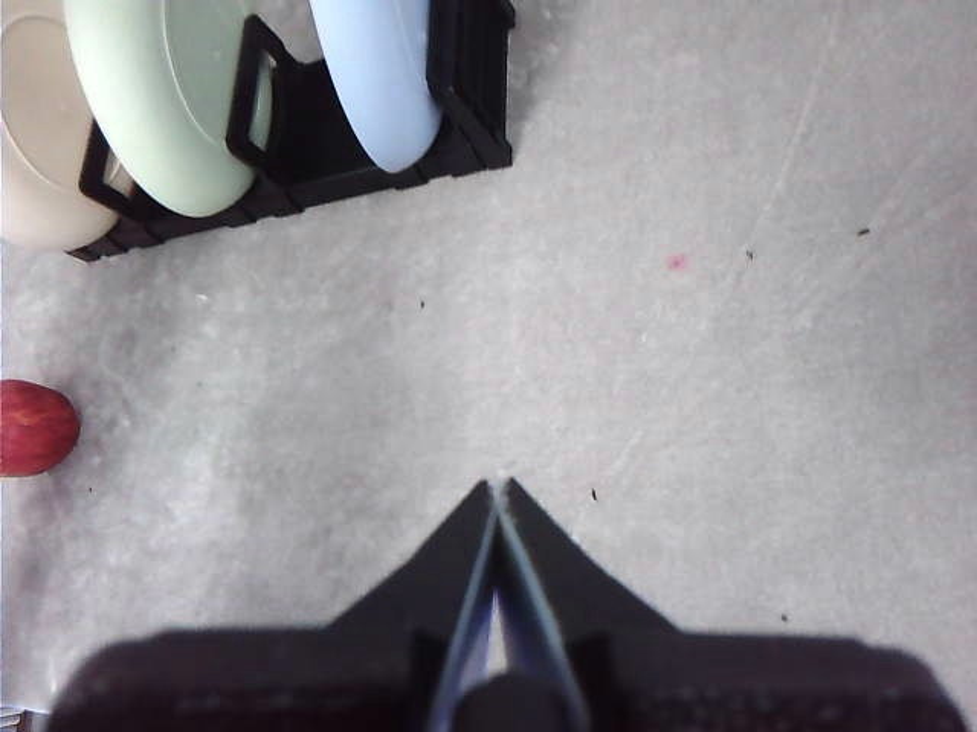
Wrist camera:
What's the spacing between the jaw tips and the blue plate at 374,77? Roughly is fine. Answer: 10in
What planar nudge makes the fingers point straight at the rack at 458,138? Roughly is fine. Answer: 1in to the left, 2in up
In this picture, how far from the camera is the rack at 458,138? Roughly is fine. Answer: 16in
